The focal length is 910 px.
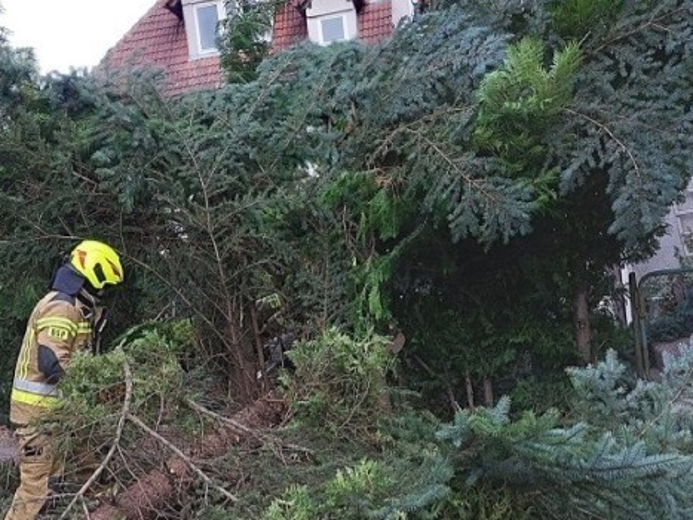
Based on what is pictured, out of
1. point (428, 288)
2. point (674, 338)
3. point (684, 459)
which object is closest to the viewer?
point (684, 459)

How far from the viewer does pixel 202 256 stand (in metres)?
5.35

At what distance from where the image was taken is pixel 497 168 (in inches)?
181

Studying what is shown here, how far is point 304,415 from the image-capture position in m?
4.19

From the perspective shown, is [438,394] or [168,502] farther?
[438,394]

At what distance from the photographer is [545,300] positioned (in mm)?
5687

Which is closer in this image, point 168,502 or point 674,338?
point 168,502

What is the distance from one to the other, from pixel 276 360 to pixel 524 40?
2380 mm

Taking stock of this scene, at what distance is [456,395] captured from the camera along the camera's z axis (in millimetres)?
5850

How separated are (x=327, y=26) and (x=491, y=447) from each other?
17311 millimetres

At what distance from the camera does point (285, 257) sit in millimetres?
5246

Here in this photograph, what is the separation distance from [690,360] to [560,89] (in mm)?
1531

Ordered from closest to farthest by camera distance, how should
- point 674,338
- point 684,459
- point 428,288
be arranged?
point 684,459 < point 428,288 < point 674,338

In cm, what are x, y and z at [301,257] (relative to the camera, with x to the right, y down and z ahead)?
(-26, -1, 525)

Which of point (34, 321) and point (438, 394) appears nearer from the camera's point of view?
point (34, 321)

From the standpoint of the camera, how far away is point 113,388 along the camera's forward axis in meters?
3.87

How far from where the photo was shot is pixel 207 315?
5.47 meters

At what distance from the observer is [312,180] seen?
5198 millimetres

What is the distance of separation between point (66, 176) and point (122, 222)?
1.40 ft

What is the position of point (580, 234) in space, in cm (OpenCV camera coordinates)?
(139, -15, 544)

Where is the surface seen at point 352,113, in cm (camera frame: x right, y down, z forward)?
(3, -82, 516)

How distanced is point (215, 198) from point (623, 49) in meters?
2.38

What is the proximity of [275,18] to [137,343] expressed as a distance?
3196mm
